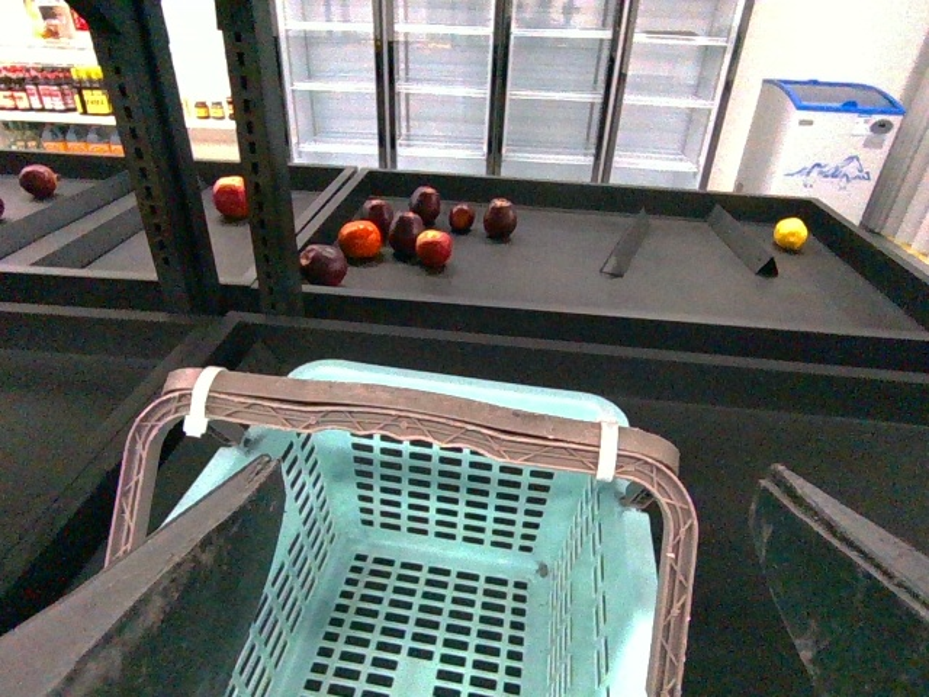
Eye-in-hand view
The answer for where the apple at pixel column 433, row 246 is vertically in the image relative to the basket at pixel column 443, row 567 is up.
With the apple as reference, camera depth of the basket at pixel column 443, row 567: closer.
